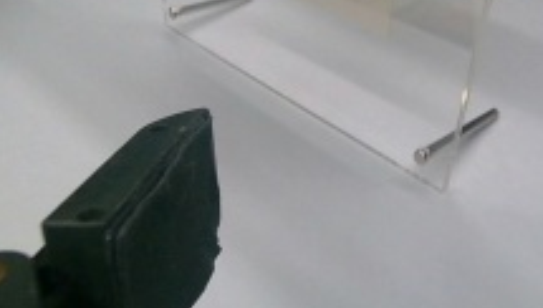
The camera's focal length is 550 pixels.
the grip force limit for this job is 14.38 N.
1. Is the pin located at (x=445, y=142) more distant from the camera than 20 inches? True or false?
false
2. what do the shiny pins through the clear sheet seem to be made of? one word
metal
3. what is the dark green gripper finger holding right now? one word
nothing
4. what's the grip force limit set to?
14.38 N
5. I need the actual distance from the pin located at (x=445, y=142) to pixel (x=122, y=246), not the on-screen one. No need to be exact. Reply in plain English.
Going straight from the pin located at (x=445, y=142) to pixel (x=122, y=246) covers 9 inches.
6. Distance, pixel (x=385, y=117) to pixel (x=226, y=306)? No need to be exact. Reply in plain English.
Pixel (x=385, y=117) and pixel (x=226, y=306) are 5 inches apart.
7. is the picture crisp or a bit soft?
a bit soft and blurry
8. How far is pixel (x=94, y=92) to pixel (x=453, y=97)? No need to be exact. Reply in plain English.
Taking depth into account, pixel (x=94, y=92) and pixel (x=453, y=97) are 8 inches apart.
